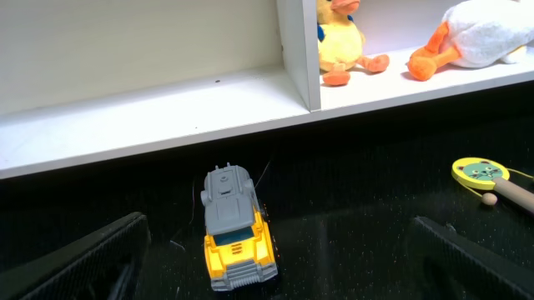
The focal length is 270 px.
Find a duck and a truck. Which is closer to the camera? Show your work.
Duck: at (342, 38), depth ≈ 33.8 cm
Truck: at (238, 242), depth ≈ 21.8 cm
Depths: 21.8 < 33.8
Answer: truck
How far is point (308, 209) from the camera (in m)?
0.312
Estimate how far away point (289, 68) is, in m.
0.385
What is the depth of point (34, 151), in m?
0.327
